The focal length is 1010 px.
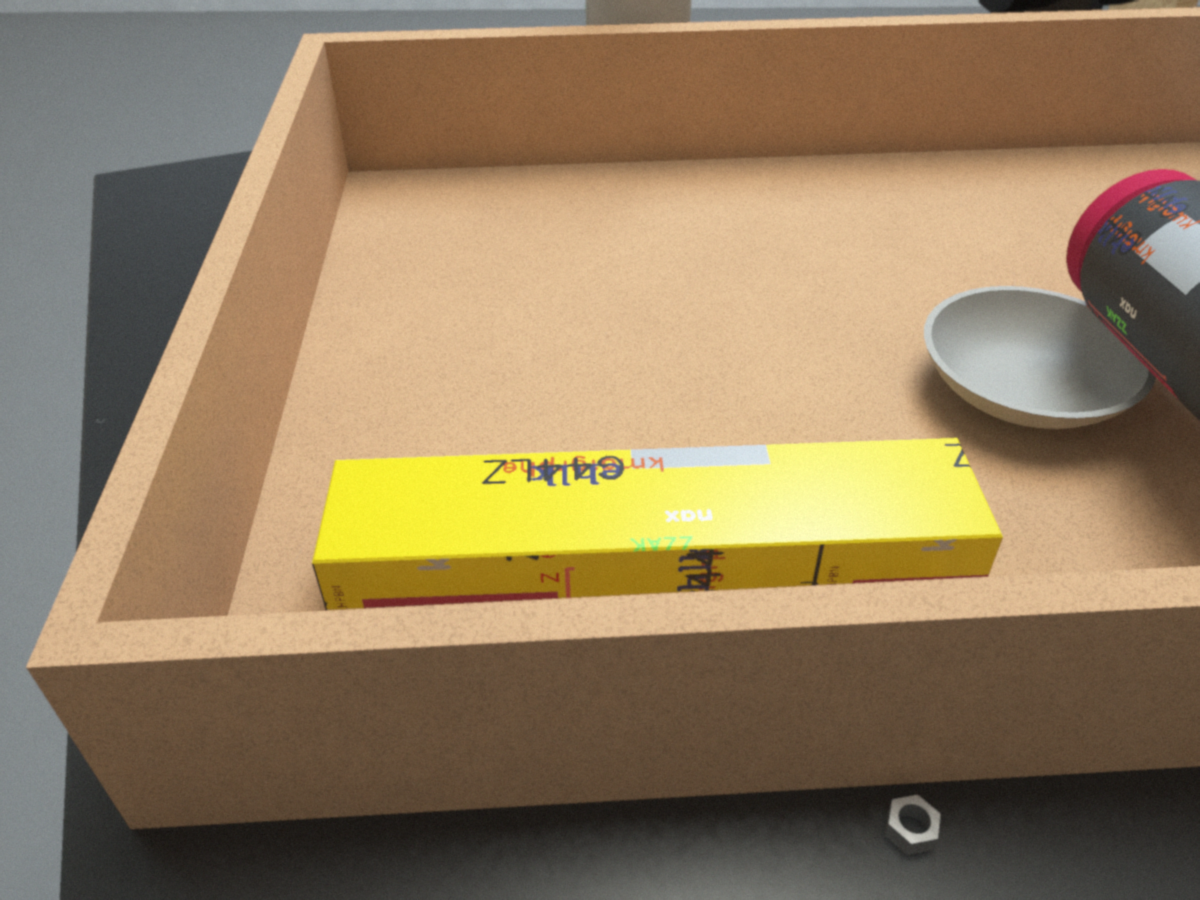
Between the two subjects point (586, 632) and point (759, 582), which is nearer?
point (586, 632)

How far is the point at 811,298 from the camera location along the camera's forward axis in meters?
0.469

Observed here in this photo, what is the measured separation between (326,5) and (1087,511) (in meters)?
2.986

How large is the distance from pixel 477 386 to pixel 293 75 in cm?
19.3

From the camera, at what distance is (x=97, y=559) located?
0.839 feet

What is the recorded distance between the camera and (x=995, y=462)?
15.16 inches

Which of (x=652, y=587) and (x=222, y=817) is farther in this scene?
(x=652, y=587)

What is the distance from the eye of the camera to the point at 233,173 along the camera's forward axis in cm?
57.4

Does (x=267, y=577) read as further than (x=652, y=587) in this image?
Yes

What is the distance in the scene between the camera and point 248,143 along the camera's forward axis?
2255 mm

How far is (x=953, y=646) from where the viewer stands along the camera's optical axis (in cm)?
24.7

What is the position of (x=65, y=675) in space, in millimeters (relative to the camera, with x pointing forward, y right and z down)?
(234, -124, 52)

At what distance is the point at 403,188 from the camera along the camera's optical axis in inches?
21.75

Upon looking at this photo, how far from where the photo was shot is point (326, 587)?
0.309 metres

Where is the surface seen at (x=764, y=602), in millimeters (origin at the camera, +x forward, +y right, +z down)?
(243, 40, 37)

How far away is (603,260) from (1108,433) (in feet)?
0.779

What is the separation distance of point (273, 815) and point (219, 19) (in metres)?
3.043
